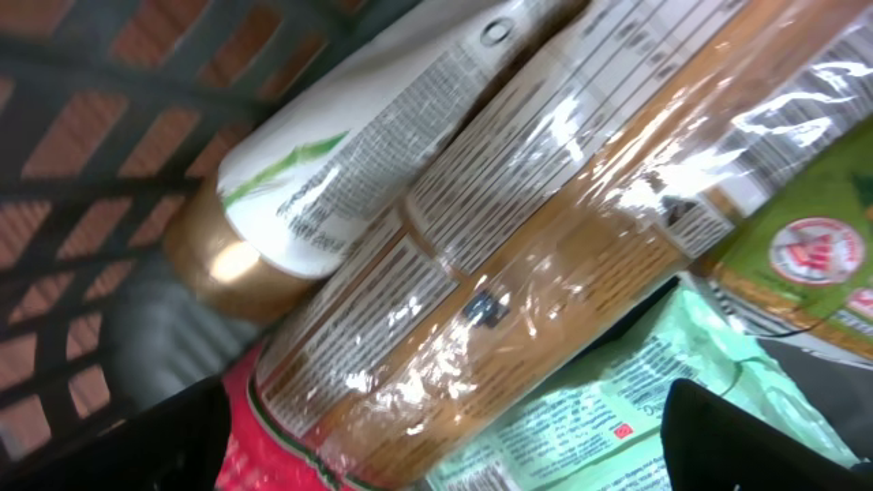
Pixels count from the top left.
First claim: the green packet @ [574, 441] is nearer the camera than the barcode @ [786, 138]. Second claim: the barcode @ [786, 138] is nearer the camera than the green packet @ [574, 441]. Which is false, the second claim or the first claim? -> The first claim.
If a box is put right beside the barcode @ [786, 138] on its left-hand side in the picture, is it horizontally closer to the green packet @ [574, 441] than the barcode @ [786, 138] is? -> Yes.
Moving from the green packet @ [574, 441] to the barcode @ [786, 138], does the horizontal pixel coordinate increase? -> Yes.
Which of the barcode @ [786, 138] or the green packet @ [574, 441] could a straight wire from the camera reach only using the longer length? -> The green packet.
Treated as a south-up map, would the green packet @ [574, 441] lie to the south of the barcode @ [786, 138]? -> No.
